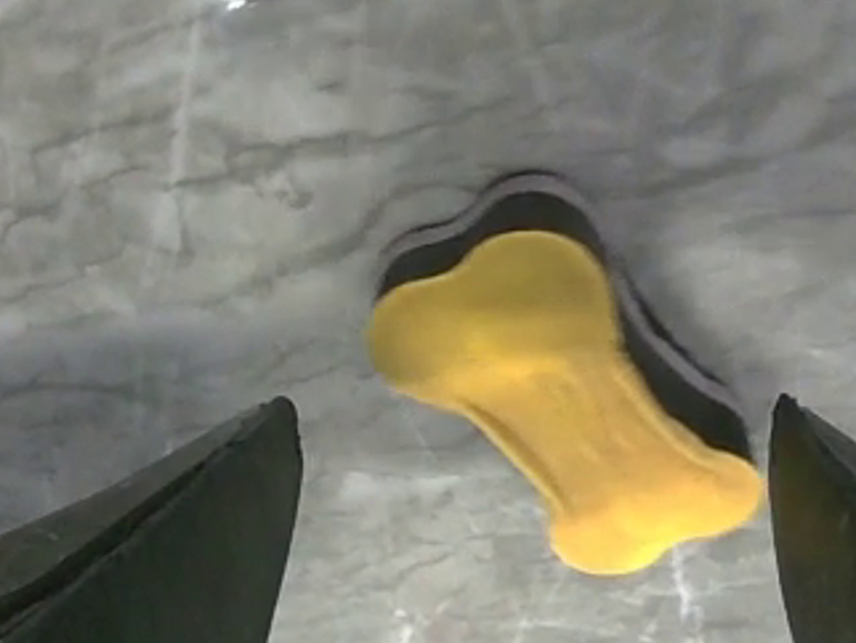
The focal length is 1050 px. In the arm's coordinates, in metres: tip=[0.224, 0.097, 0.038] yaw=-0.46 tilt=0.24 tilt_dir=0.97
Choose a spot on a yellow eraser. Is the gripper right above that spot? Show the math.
Yellow eraser: at (506, 322)
Where the gripper would land: (530, 304)
Offset right in the picture ≈ -0.001 m
Offset up in the picture ≈ 0.032 m
Picture right, in the arm's axes = (cos(yaw), sin(yaw)) = (cos(-0.46), sin(-0.46)) = (0.896, -0.444)
Picture up, in the arm's axes = (-sin(yaw), cos(yaw)) = (0.444, 0.896)
Move = offset right · picture right + offset up · picture up = -0.001 · (0.896, -0.444) + 0.032 · (0.444, 0.896) = (0.013, 0.029) m
Goal = tip + move = (0.224, 0.097) + (0.013, 0.029) = (0.237, 0.126) m
Distance to move = √(0.013² + 0.029²) = 0.032 m
Lined up (within 0.02 m)? 0.032 ≥ 0.02, so no
